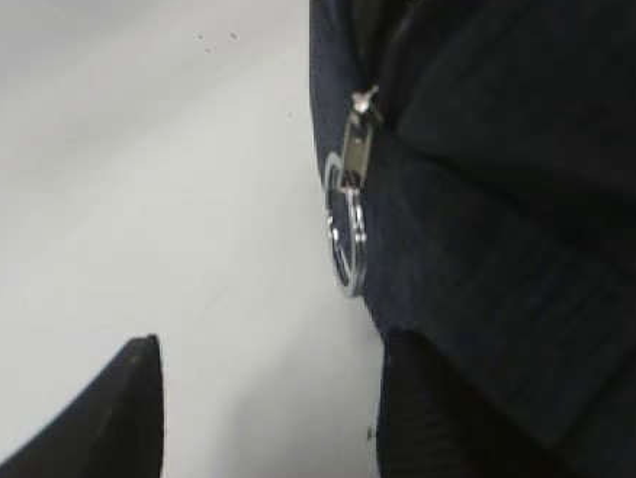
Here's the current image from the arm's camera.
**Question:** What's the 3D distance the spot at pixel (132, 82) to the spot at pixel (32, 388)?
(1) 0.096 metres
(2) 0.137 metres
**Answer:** (2)

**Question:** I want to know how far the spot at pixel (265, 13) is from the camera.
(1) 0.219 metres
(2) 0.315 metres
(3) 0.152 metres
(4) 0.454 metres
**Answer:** (2)

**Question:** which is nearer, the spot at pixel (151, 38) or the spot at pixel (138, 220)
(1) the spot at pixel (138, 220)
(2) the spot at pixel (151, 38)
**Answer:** (1)

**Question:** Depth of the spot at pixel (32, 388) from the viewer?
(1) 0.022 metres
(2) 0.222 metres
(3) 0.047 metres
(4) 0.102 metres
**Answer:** (2)

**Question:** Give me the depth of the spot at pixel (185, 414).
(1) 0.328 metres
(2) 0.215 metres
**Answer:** (2)

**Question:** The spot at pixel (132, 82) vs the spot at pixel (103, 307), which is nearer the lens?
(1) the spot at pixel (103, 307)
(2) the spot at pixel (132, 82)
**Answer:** (1)

